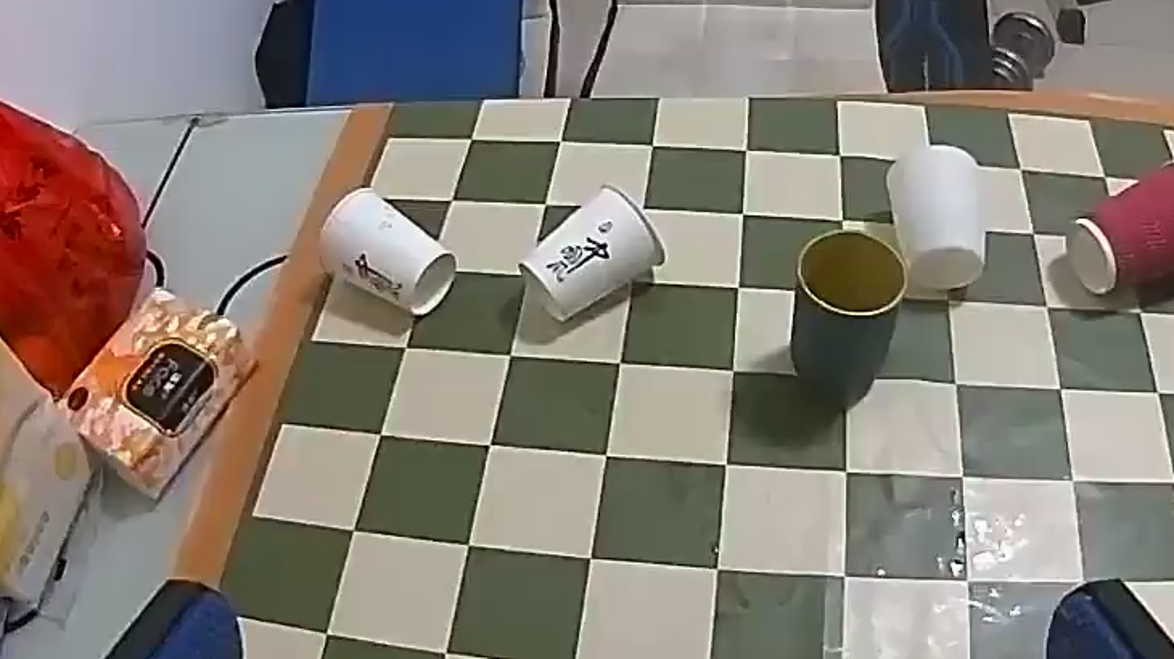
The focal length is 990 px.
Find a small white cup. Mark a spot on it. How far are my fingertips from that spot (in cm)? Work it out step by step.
Where the fingertips would meet: at (637, 555), depth ~ 13.1 cm
Small white cup: at (931, 184), depth ~ 71.1 cm
Ahead = object depth - fingertip depth = 71.1 - 13.1 = 58.0 cm
Right of the fingertips ~ 21.8 cm
Down from the fingertips ~ -12.0 cm
Total distance = sqrt(ahead**2 + right**2 + down**2) = sqrt(58.0**2 + 21.8**2 + (-12.0)**2) = 63.1 cm
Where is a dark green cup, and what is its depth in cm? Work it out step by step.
Location: (851, 285)
Opposite edges: (818, 396), (864, 232)
Size in the image = sqrt((864 - 818)**2 + (396 - 232)**2) = 170 px
Physical size ~ 11.6 cm
Depth = focal length * physical size / size in the image = 990 * 11.6 / 170 = 67.6 cm
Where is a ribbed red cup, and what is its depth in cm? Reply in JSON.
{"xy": [1145, 233], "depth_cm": 67.5}
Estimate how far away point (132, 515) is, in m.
0.640
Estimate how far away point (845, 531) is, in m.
0.614
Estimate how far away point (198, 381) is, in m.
0.655
